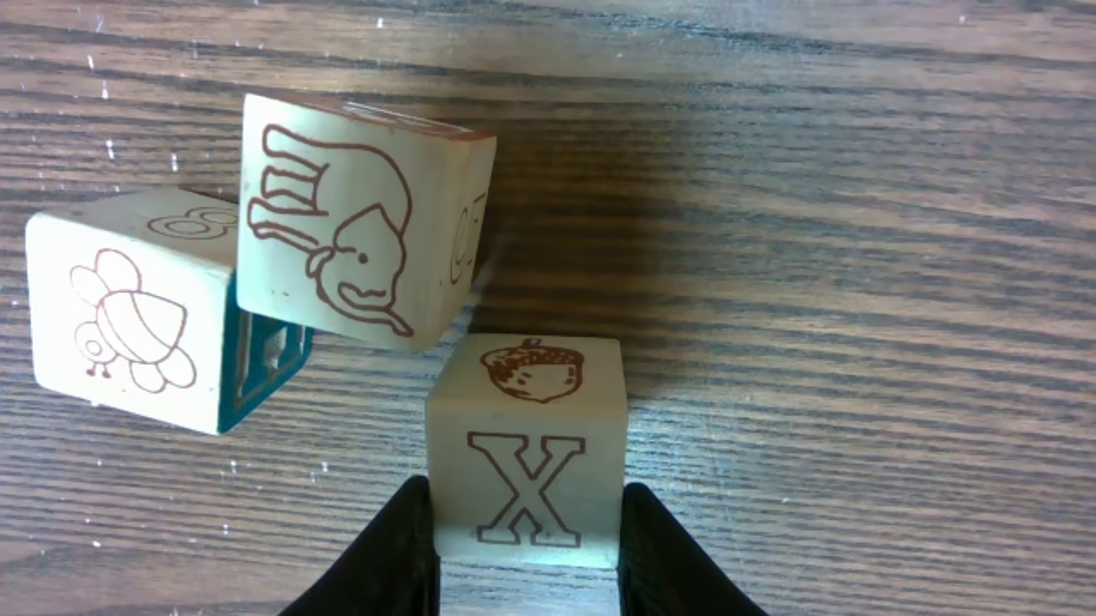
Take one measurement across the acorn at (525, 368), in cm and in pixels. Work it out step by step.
True size ≈ 1.8 cm
Endpoints: (481, 361), (580, 377)
Size in the image = √((580 − 481)² + (377 − 361)²) = 100 px
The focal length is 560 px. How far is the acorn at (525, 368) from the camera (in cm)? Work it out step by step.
Distance from the camera = focal length × true size ÷ size in the image = 560 × 1.8 ÷ 100 = 10.1 cm
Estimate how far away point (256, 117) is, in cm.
7.1
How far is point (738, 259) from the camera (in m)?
0.101
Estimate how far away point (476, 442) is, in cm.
8.3
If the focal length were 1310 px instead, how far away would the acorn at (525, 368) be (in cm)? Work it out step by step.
Distance from the camera = focal length × true size ÷ size in the image = 1310 × 1.8 ÷ 100 = 23.6 cm
